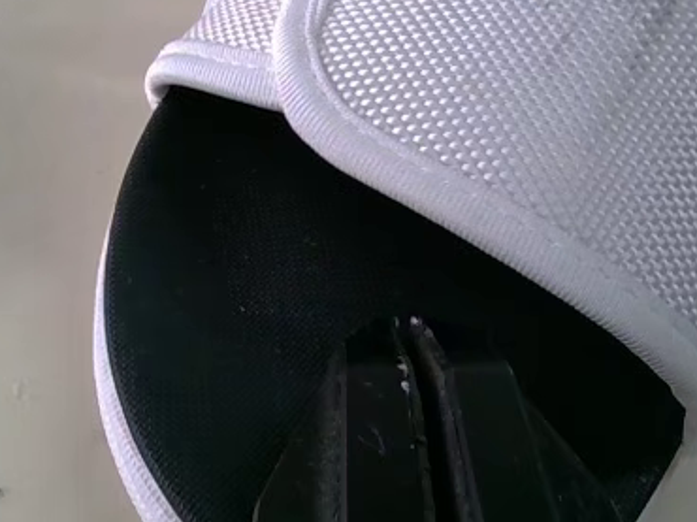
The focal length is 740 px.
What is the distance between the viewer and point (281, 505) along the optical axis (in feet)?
0.21

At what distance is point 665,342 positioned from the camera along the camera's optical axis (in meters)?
0.09

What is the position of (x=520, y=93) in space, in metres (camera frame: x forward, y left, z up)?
(0.090, -0.021, 0.020)

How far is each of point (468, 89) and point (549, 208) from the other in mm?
18

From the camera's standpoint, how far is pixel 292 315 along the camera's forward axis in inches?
3.94

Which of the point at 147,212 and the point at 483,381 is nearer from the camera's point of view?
the point at 483,381

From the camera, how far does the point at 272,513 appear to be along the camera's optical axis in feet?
0.20

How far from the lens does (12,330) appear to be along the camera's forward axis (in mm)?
105

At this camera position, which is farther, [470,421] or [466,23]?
[466,23]

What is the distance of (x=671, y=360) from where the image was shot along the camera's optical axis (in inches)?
3.48

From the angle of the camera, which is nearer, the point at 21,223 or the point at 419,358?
the point at 419,358

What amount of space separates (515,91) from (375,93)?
1.7 cm

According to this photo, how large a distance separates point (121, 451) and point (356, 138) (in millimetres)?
49

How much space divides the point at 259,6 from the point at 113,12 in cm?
6.0

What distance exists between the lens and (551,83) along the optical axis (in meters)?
0.09

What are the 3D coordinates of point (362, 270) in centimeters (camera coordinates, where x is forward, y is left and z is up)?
(10.2, -0.2, -0.1)

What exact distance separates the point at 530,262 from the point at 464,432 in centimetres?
2.6

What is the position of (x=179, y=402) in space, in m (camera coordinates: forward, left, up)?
(0.095, 0.022, -0.018)

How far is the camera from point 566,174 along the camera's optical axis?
0.09 metres

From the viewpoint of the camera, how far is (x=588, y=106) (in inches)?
3.59

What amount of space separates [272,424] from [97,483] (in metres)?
0.03
